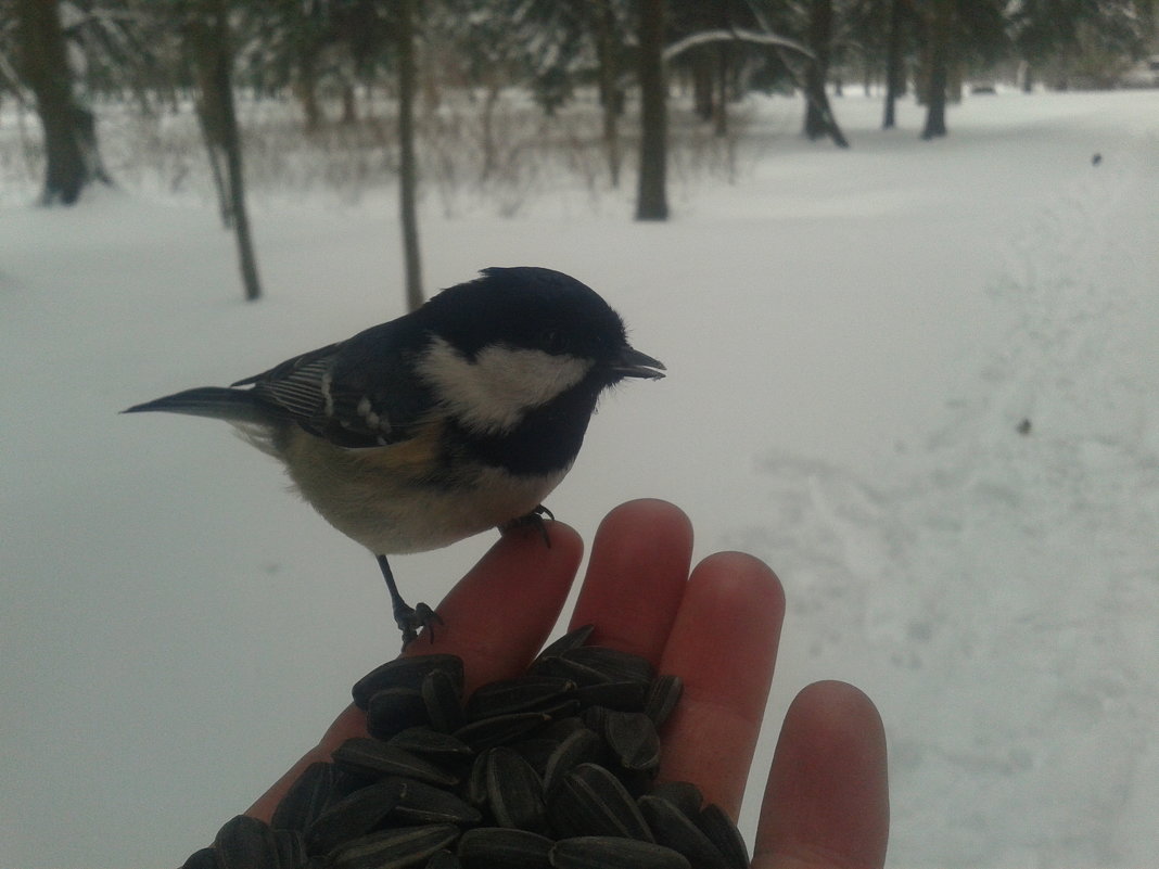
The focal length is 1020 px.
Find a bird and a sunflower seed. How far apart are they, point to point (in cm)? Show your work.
Bird: pixel (438, 414), depth ≈ 13.8 cm
Sunflower seed: pixel (389, 762), depth ≈ 13.2 cm
Difference in the image plane ≈ 4.5 cm
Depth difference = 13.8 - 13.2 = 0.6 cm
Total distance = √(difference in the image plane² + depth difference²) = √(4.5² + 0.6²) = 4.5 cm
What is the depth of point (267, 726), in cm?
16.3
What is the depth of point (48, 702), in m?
0.156
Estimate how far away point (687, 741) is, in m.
0.146
